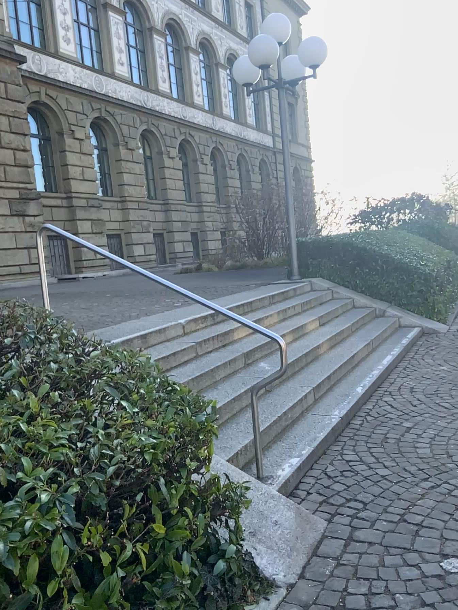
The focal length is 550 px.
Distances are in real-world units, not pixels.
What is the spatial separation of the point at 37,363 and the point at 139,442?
0.64m

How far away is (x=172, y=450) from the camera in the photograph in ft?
7.28

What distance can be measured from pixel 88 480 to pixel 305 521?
1.63 meters

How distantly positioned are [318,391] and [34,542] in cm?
365

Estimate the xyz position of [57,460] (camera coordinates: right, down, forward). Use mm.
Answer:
(-570, 517, 1820)

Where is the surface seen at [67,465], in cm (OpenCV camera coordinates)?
(-54, 54, 184)

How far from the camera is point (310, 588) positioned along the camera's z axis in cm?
249

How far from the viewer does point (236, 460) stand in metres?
3.43

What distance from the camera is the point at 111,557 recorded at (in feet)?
6.20

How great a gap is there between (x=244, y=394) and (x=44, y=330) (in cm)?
201

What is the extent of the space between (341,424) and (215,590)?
2.35 m

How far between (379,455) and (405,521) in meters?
0.88

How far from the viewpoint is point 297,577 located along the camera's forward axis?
8.41 ft

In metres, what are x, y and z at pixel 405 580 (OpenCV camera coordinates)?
(0.79, 1.24, 2.48)

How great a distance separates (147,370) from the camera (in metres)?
2.59

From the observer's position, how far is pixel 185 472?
2.23 m

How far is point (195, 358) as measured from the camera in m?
4.79

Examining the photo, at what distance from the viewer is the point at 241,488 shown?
2.54 metres
